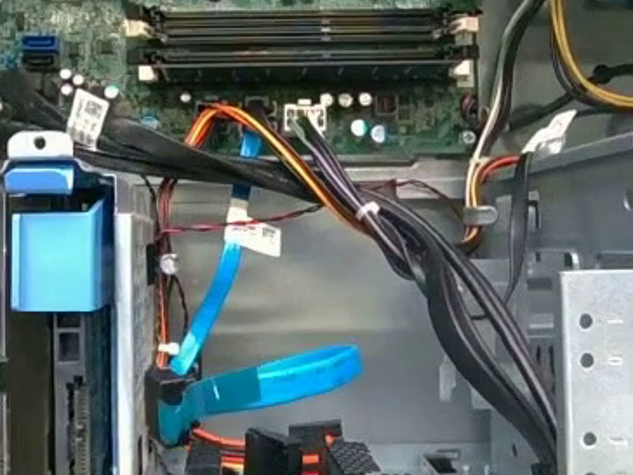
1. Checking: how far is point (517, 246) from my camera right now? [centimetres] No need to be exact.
27 cm.
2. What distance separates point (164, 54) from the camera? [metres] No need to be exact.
0.31 m.
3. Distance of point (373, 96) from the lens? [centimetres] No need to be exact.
32 cm.
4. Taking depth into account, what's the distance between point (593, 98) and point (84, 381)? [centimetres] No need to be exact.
24 cm.
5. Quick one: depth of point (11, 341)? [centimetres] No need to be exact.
18 cm.
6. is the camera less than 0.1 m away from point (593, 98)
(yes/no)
No.
